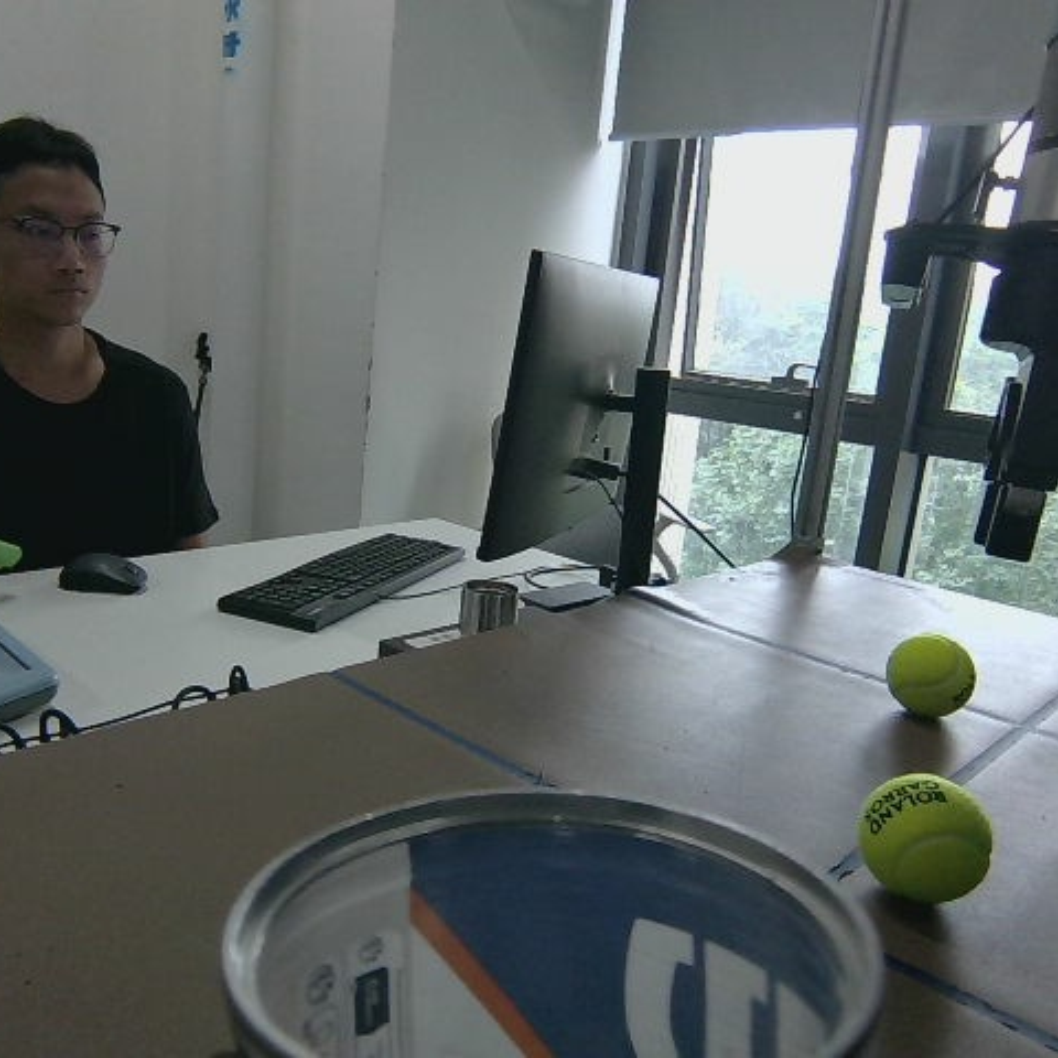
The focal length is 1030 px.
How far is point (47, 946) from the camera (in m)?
0.461
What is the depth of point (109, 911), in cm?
49.2
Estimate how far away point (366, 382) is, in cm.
249.5
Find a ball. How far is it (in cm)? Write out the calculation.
Location: (926, 832)
Edge pixels: (926, 774), (926, 902)
Span in pixels = 902 − 774 = 128 px
Actual span ≈ 6.6 cm
Distance from the camera = focal length × actual span / span in pixels = 1030 × 6.6 / 128 = 53.1 cm
